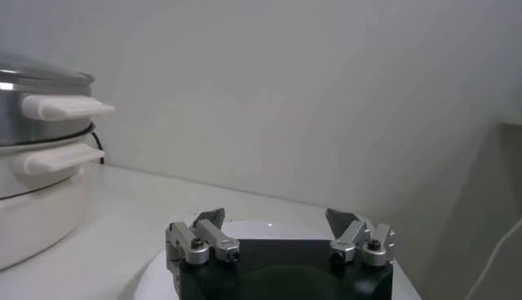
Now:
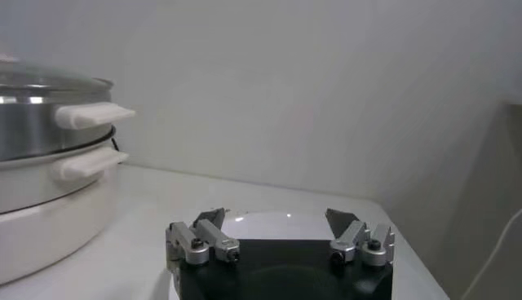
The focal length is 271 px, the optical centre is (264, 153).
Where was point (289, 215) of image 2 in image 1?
[273, 224]
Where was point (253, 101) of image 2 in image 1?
[243, 107]
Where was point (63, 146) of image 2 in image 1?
[32, 138]
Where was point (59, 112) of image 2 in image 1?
[27, 100]
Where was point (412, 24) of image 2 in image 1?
[404, 37]
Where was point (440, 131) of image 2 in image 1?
[430, 145]
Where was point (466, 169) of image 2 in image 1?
[455, 185]
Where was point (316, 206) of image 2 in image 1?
[303, 217]
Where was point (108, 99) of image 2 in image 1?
[88, 93]
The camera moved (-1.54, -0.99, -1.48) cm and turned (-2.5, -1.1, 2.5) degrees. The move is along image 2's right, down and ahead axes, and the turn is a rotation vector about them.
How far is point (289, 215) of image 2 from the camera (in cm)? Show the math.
Match in image 1: (273, 224)
Lens distortion: small
Corrected for the turn = (273, 224) rotated by (2.5, 1.1, -2.5) degrees = (281, 211)
Parallax in x = 281 - 289 = -8 px, too small to triangulate
Estimated depth ≈ 47.7 cm
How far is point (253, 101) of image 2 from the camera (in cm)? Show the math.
Match in image 1: (243, 107)
Lens distortion: small
Corrected for the turn = (243, 107) rotated by (2.5, 1.1, -2.5) degrees = (246, 96)
Parallax in x = 246 - 253 = -7 px, too small to triangulate
Estimated depth ≈ 61.9 cm
